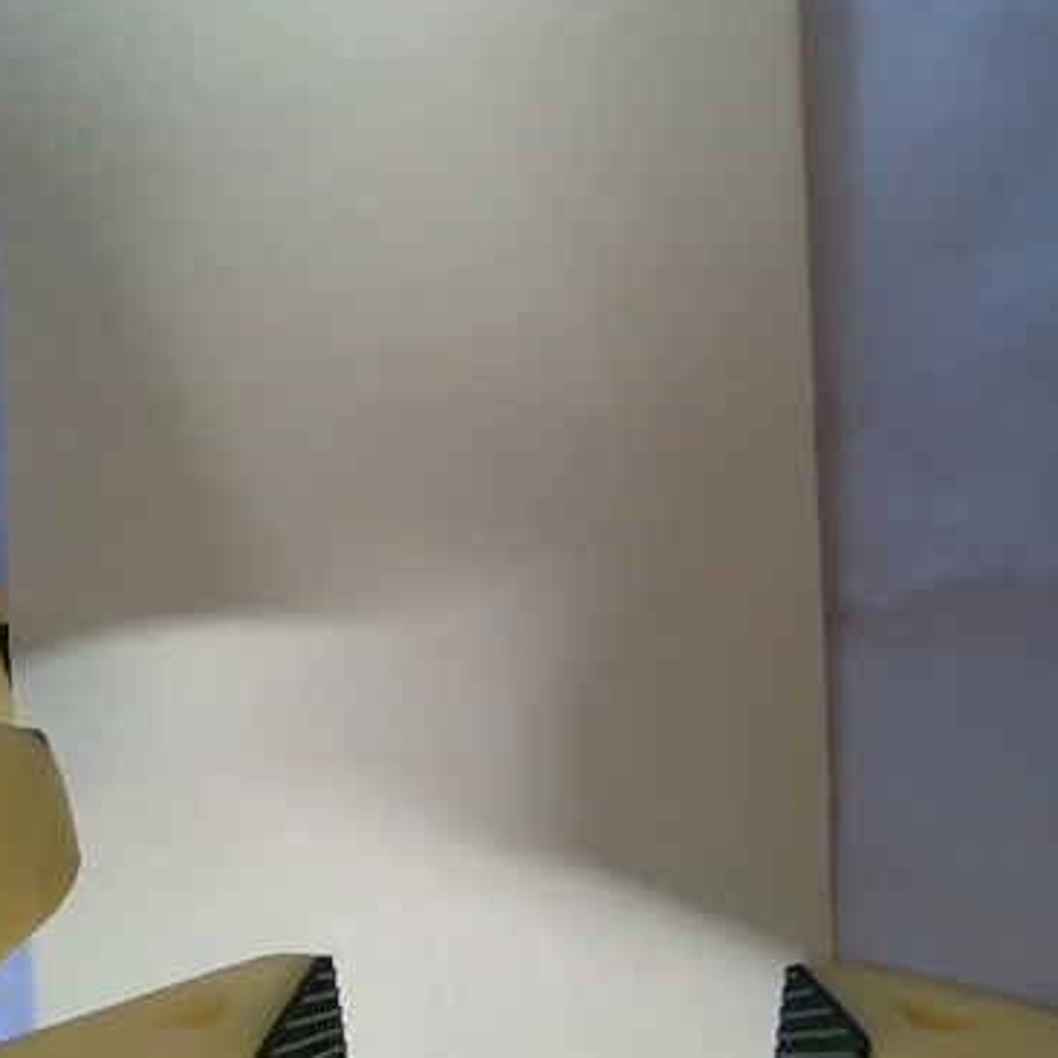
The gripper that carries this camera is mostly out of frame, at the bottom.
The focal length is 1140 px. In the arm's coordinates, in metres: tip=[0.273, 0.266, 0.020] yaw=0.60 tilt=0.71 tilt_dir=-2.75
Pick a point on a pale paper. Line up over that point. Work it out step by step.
Pale paper: at (394, 177)
Going straight down, the gripper lands at: (647, 948)
Error right in the picture ≈ -0.028 m
Error up in the picture ≈ 0.065 m
Picture right, in the arm's axes = (cos(yaw), sin(yaw)) = (cos(0.60), sin(0.60)) = (0.825, 0.565)
Picture up, in the arm's axes = (-sin(yaw), cos(yaw)) = (-0.565, 0.825)
Move = error right · picture right + error up · picture up = -0.028 · (0.825, 0.565) + 0.065 · (-0.565, 0.825) = (-0.060, 0.038) m
Goal = tip + move = (0.273, 0.266) + (-0.060, 0.038) = (0.213, 0.304) m
Distance to move = √((-0.060)² + 0.038²) = 0.071 m
Lined up already (within 0.02 m)? 0.071 ≥ 0.02, so no
